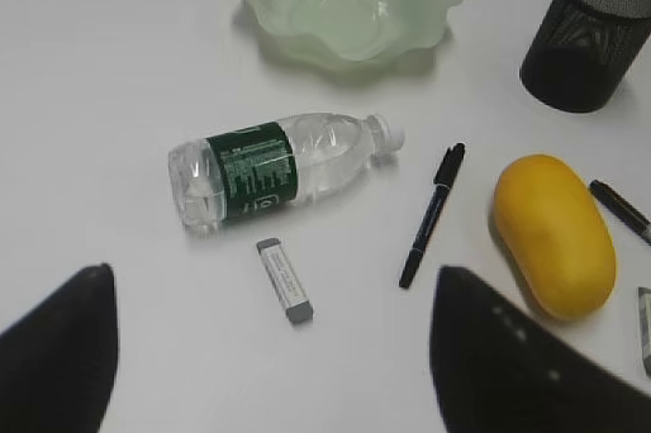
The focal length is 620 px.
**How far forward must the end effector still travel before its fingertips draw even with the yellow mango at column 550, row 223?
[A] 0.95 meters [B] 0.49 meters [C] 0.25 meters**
C

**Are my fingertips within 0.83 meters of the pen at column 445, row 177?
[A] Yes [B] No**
A

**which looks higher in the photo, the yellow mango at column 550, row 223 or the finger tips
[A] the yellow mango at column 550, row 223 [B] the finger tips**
A

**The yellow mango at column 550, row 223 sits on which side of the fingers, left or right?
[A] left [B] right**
B

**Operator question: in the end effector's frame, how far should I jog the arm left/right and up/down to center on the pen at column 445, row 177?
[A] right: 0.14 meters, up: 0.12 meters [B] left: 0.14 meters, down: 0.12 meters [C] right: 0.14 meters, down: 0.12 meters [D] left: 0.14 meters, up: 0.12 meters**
C

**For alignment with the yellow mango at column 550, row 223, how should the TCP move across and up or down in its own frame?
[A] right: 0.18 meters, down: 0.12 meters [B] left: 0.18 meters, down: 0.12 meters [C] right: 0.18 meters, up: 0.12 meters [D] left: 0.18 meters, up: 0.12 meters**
A

